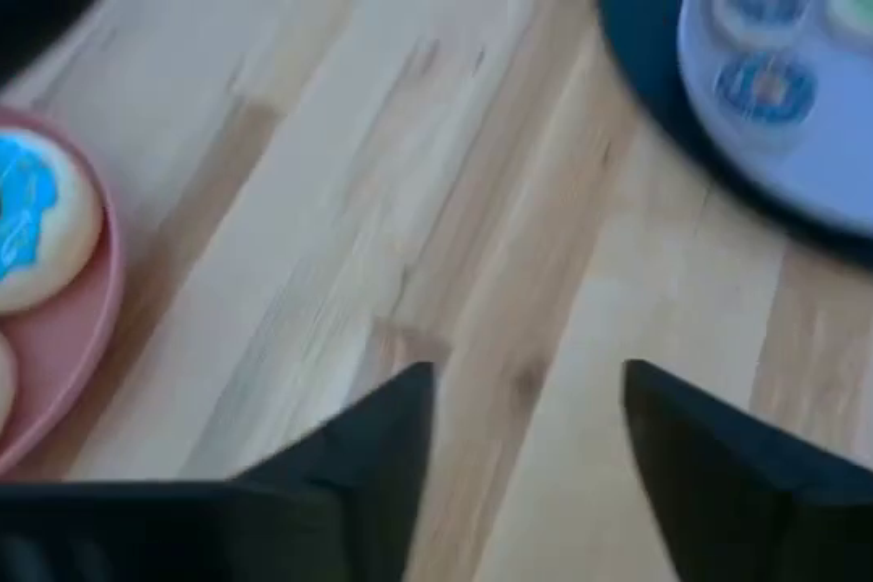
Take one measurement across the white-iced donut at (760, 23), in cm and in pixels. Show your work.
Real span ~ 4.3 cm
Edge pixels: (718, 25), (802, 25)
Span in pixels = 802 - 718 = 84 px
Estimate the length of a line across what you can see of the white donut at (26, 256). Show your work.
Real span ~ 7.6 cm
Edge pixels: (33, 133), (33, 304)
Span in pixels = 304 - 133 = 171 px
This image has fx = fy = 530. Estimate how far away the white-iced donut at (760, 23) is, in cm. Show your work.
Distance = focal length * real span / span in pixels = 530 * 4.3 / 84 = 27.1 cm
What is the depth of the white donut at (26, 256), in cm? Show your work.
Distance = focal length * real span / span in pixels = 530 * 7.6 / 171 = 23.6 cm
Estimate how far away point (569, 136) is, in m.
0.28
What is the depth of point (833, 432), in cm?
23.0
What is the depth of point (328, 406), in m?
0.23
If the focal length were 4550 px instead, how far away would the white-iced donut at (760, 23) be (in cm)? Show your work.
Distance = focal length * real span / span in pixels = 4550 * 4.3 / 84 = 232.9 cm
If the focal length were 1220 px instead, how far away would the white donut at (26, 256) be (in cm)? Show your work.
Distance = focal length * real span / span in pixels = 1220 * 7.6 / 171 = 54.2 cm
